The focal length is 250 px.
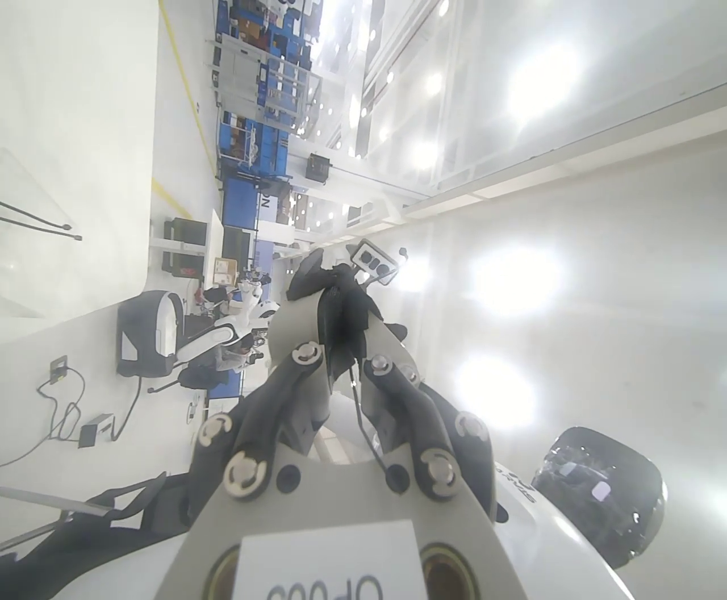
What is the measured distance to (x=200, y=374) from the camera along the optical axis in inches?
146.77

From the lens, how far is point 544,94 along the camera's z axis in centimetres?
407.7

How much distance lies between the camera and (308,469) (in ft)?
0.206

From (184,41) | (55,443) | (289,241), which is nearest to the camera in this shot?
(55,443)

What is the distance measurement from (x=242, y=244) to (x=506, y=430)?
5.332 metres

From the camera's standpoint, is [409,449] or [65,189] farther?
[65,189]

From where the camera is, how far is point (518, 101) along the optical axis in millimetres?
4376

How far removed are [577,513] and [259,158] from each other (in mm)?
6267

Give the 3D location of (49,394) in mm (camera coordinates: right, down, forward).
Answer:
(-1483, 475, 1252)

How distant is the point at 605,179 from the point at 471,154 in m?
2.235

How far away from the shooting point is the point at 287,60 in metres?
4.783

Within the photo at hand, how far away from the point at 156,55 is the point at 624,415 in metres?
5.582

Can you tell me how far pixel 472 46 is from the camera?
4.995 m

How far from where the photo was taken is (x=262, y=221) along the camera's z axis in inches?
232.48

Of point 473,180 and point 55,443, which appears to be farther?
point 473,180

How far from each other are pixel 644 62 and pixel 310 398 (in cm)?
577.0

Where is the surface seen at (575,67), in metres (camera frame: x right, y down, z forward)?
(3.366, -3.423, 3.768)

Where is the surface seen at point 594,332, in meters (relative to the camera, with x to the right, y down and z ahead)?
(3.674, 0.518, 3.792)

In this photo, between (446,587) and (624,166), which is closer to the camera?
(446,587)

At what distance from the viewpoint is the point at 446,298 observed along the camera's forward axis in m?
5.472

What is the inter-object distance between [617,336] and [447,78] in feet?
18.534

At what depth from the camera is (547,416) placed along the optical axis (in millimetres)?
4175

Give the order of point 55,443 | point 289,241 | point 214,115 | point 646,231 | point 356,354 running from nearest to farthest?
point 356,354 < point 55,443 < point 646,231 < point 214,115 < point 289,241
